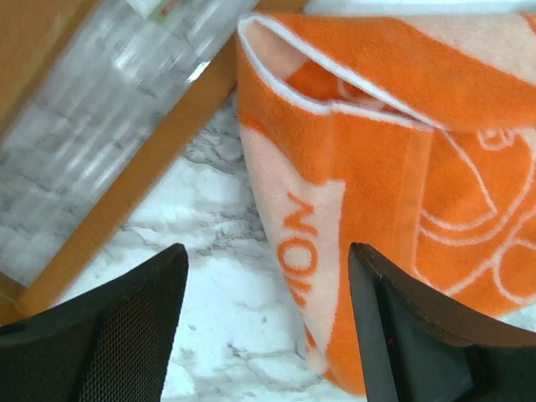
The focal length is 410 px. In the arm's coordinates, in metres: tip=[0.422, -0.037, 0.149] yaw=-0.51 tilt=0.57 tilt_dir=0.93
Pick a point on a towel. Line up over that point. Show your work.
Towel: at (461, 140)
Going straight down, the gripper lands at: (259, 178)
Offset right in the picture ≈ 0.136 m
Offset up in the picture ≈ 0.017 m
Picture right, in the arm's axes = (cos(yaw), sin(yaw)) = (cos(-0.51), sin(-0.51)) = (0.873, -0.488)
Picture up, in the arm's axes = (-sin(yaw), cos(yaw)) = (0.488, 0.873)
Move = offset right × picture right + offset up × picture up = 0.136 × (0.873, -0.488) + 0.017 × (0.488, 0.873) = (0.127, -0.052) m
Goal = tip + move = (0.422, -0.037) + (0.127, -0.052) = (0.549, -0.089) m
Length of the move = √(0.127² + (-0.052)²) = 0.137 m
Lined up already (within 0.02 m)? 0.137 ≥ 0.02, so no
